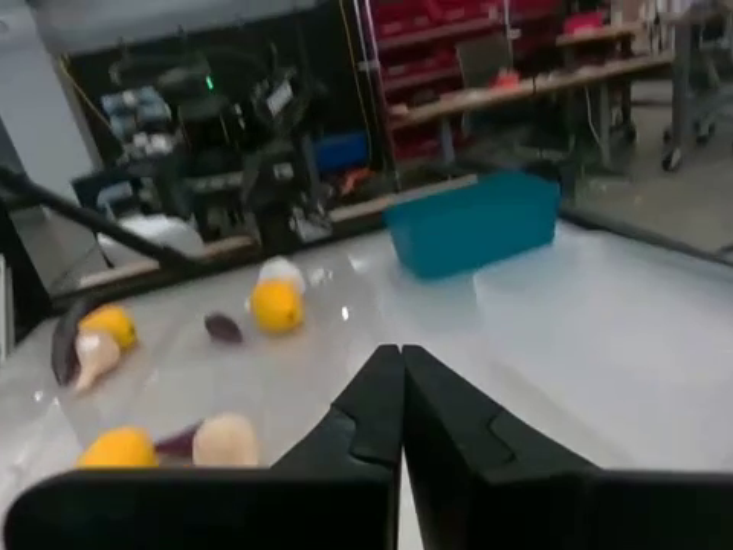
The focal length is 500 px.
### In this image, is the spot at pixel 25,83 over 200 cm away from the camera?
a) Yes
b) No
a) Yes

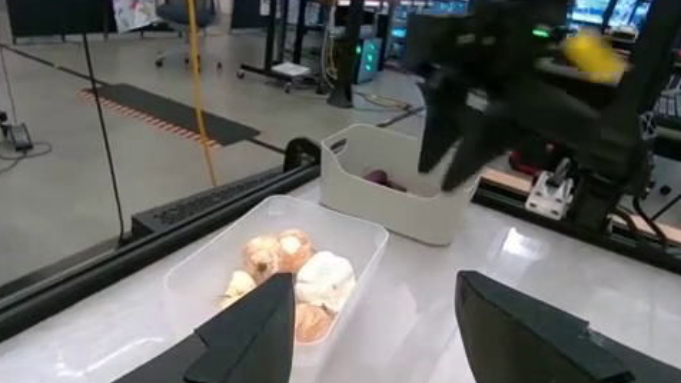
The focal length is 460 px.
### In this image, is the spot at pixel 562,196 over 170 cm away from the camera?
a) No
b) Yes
a) No

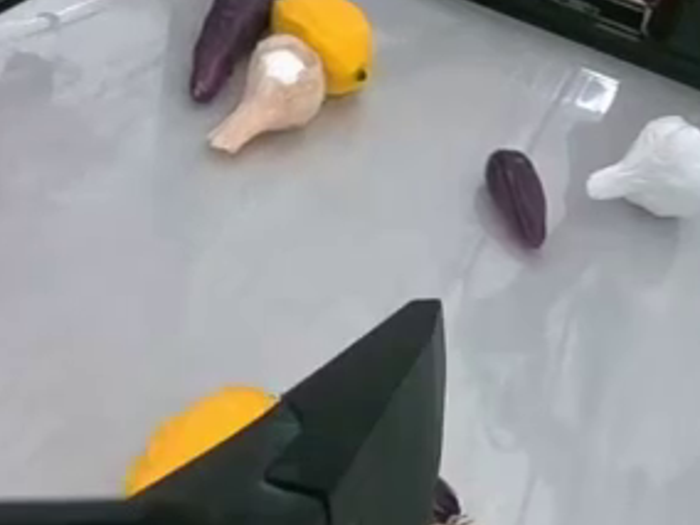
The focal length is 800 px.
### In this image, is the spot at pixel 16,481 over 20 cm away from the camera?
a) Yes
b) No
a) Yes

